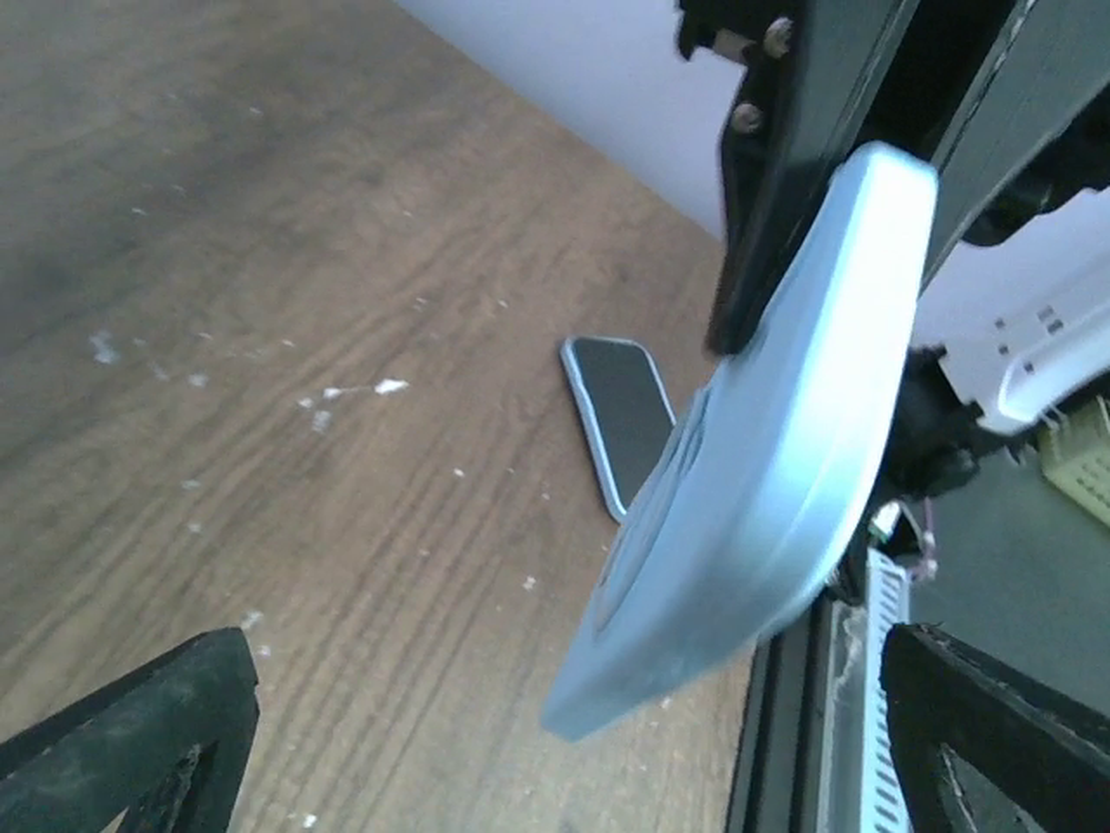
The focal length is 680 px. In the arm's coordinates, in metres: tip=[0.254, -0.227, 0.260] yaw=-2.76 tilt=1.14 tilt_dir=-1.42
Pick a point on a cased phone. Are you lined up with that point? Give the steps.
Cased phone: at (611, 372)
Going straight down, the gripper lands at: (566, 670)
Gap right in the picture: about 0.156 m
Gap up in the picture: about 0.307 m
Picture right, in the arm's axes = (cos(yaw), sin(yaw)) = (cos(-2.76), sin(-2.76)) = (-0.928, -0.372)
Picture up, in the arm's axes = (-sin(yaw), cos(yaw)) = (0.372, -0.928)
Move = gap right * picture right + gap up * picture up = 0.156 * (-0.928, -0.372) + 0.307 * (0.372, -0.928) = (-0.031, -0.343) m
New position = tip + move = (0.254, -0.227) + (-0.031, -0.343) = (0.223, -0.570) m
Distance to move = sqrt((-0.031)^2 + (-0.343)^2) = 0.344 m
Lined up (within 0.02 m)? 0.344 >= 0.02, so no
